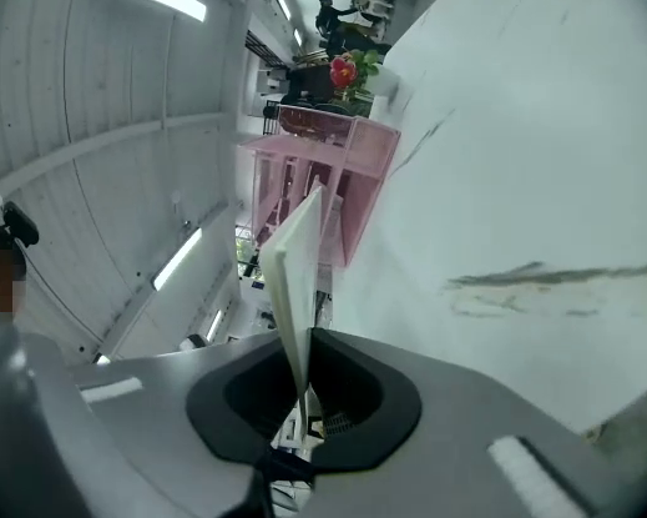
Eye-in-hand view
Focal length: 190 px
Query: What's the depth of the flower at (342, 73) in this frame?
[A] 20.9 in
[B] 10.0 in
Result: B
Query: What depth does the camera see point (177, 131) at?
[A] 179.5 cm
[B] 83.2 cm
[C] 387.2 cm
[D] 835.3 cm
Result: A
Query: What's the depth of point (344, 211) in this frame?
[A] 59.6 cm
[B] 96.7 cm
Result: A
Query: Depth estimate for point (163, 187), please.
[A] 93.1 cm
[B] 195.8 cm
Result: B
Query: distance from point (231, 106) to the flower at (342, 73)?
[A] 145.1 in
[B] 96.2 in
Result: A
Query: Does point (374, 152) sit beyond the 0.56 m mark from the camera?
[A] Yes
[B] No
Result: B
